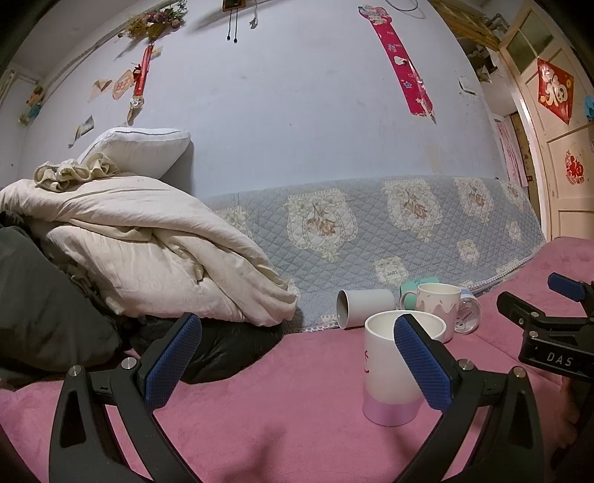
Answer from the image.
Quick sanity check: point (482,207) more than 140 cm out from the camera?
nope
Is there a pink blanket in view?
yep
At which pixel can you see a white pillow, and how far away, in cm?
(137,145), 40.9 cm
